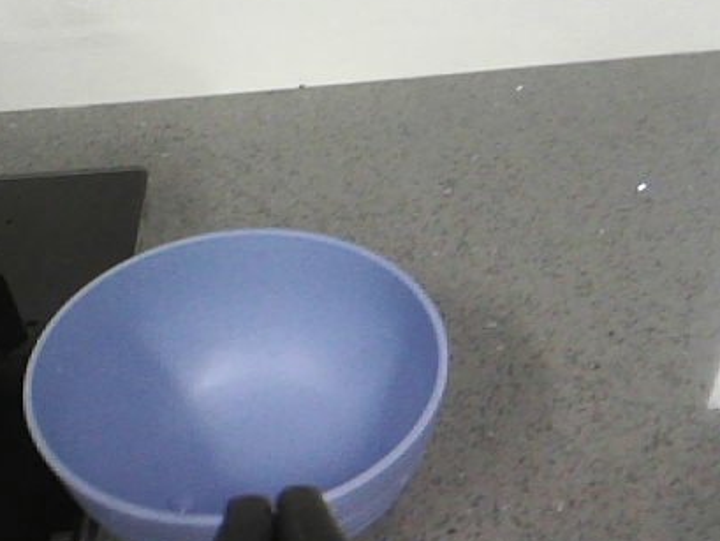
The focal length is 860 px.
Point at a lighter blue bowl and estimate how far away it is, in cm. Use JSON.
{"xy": [261, 362], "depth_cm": 38.4}
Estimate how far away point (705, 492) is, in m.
0.333
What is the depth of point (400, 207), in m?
0.497
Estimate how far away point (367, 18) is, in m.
0.604
